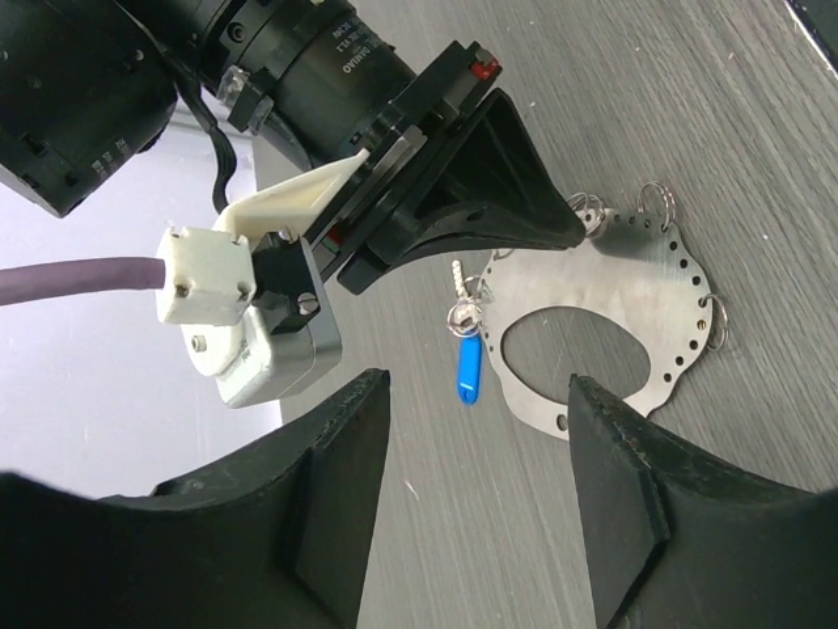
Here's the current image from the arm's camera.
The gripper tips — how far from the blue tag?
226 mm
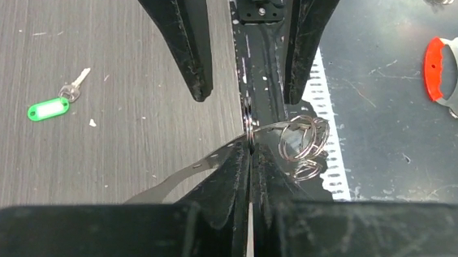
The gripper tips — how far from the green-tagged key at [43, 110]?
386 mm
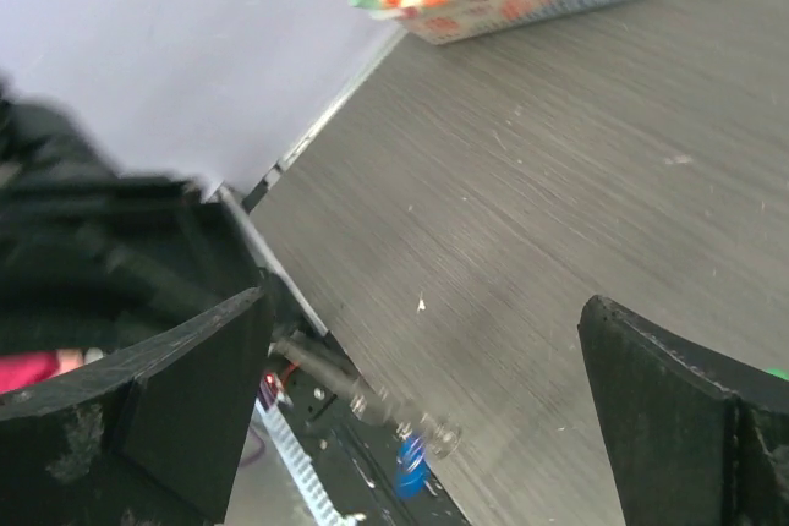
The gripper tips — how far from the blue-tagged key?
409 mm
